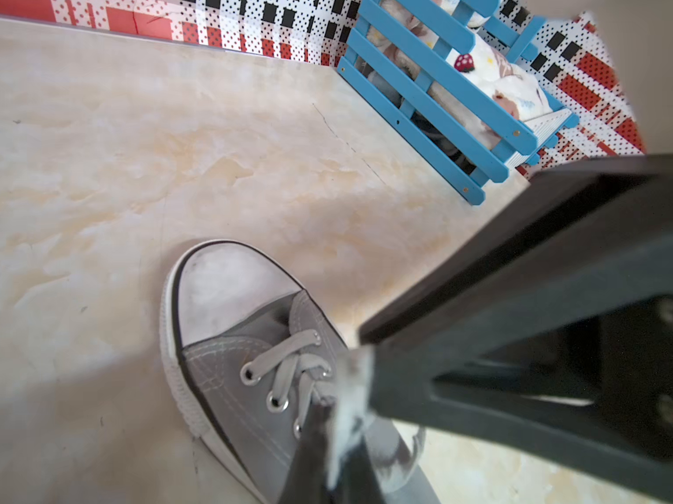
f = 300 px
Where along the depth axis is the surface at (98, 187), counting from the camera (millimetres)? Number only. 199
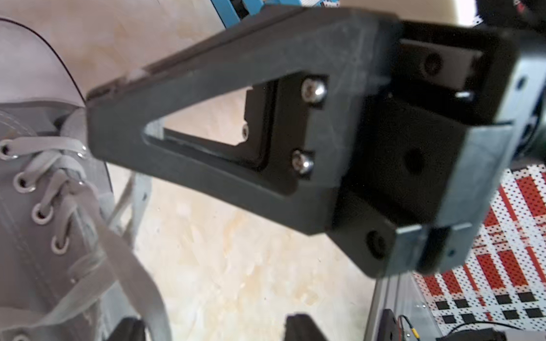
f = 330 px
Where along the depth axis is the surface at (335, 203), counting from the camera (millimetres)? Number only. 113
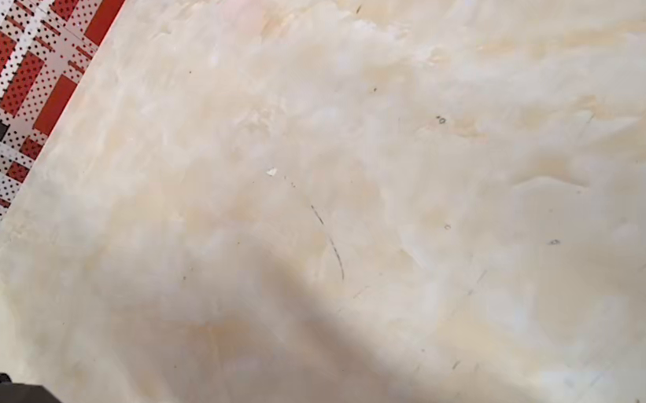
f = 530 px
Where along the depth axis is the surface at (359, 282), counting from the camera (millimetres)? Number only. 258
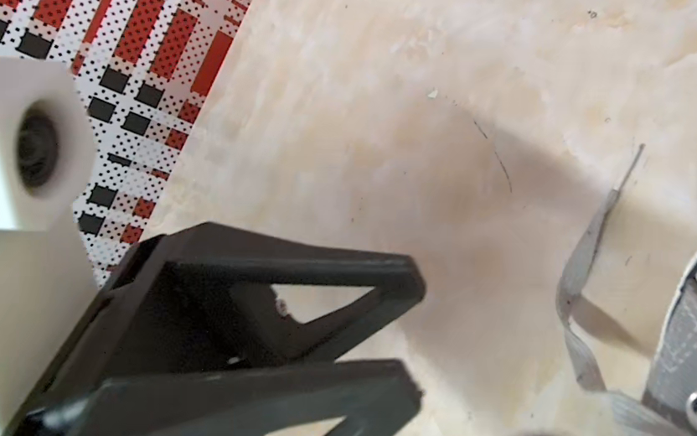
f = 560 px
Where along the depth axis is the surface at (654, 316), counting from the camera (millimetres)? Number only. 182
